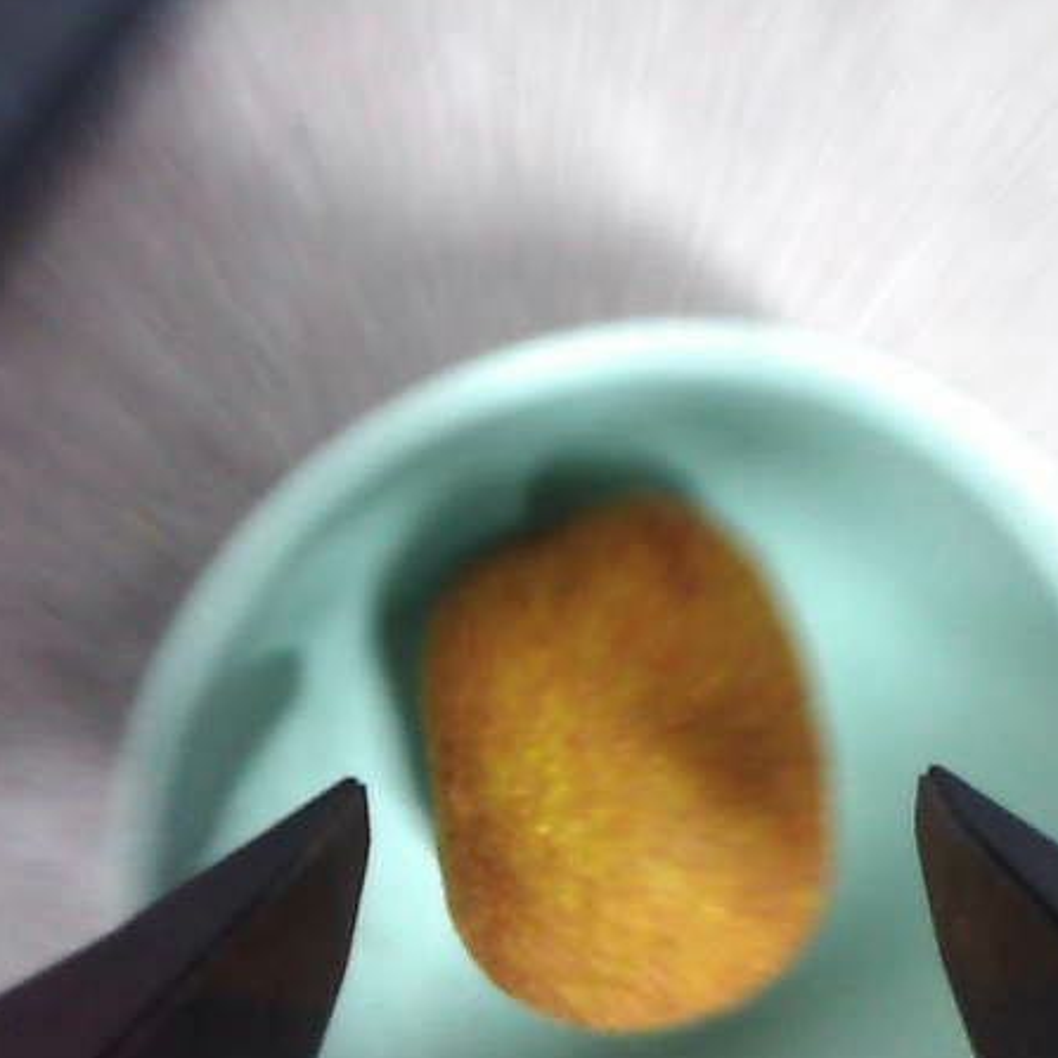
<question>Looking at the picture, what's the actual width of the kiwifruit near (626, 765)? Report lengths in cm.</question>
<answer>About 5.2 cm</answer>
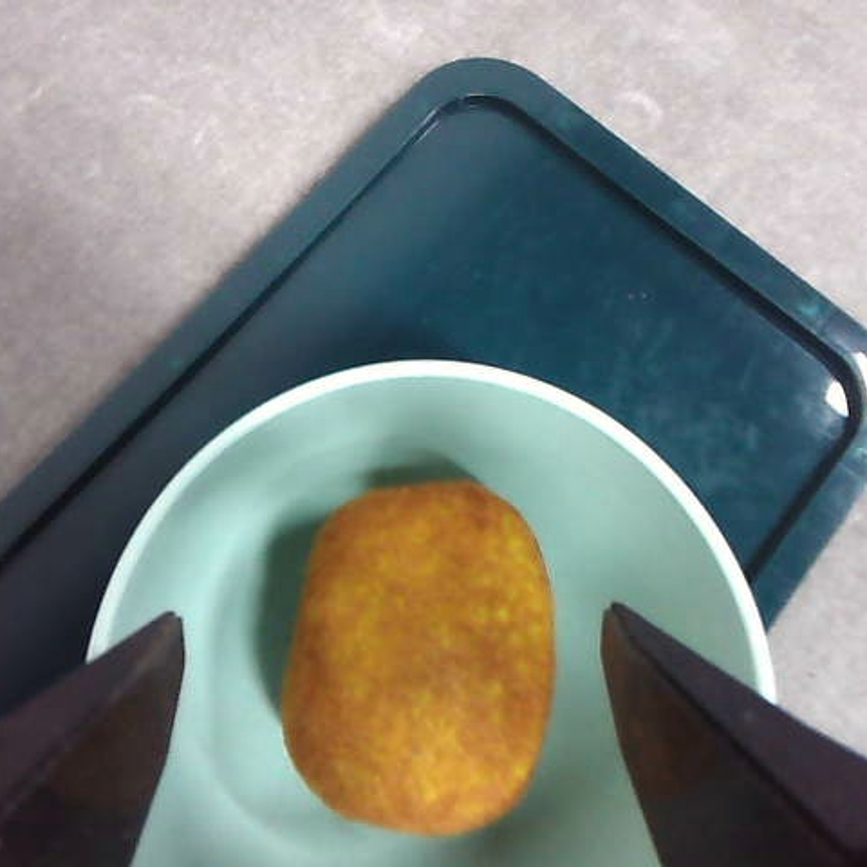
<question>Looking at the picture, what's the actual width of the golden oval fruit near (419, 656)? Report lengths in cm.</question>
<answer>About 5.2 cm</answer>
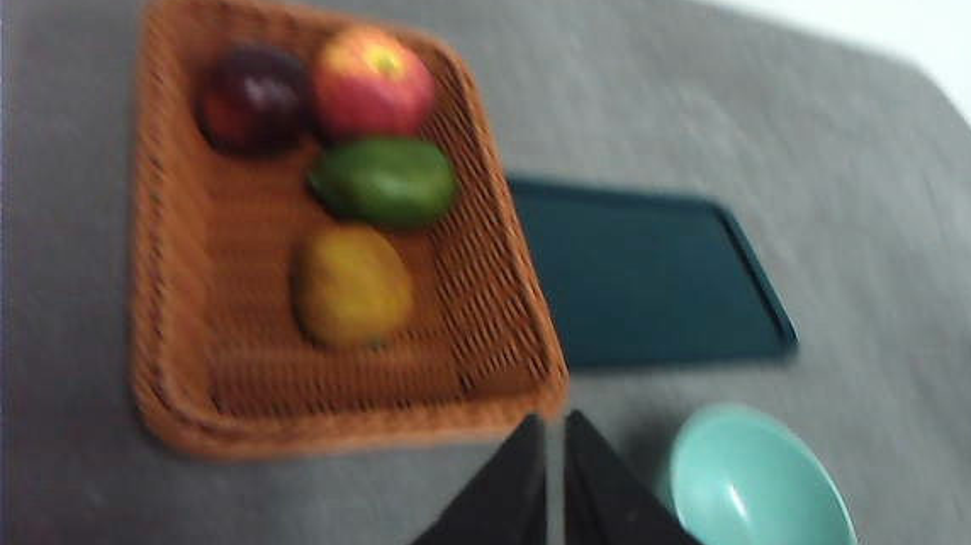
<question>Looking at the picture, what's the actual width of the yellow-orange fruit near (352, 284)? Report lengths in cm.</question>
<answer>About 5.9 cm</answer>
